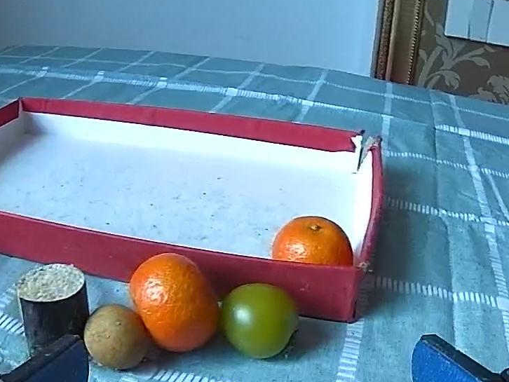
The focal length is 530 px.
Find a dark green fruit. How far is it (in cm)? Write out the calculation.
Position in the image: (258, 312)
Edges: (226, 297), (289, 339)
Apparent size = √((289 - 226)² + (339 - 297)²) = 76 px
True size ≈ 3.4 cm
Distance = focal length × true size / apparent size = 530 × 3.4 / 76 = 23.7 cm
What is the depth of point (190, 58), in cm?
74.9
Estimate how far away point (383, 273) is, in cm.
30.4
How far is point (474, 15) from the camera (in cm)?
85.6
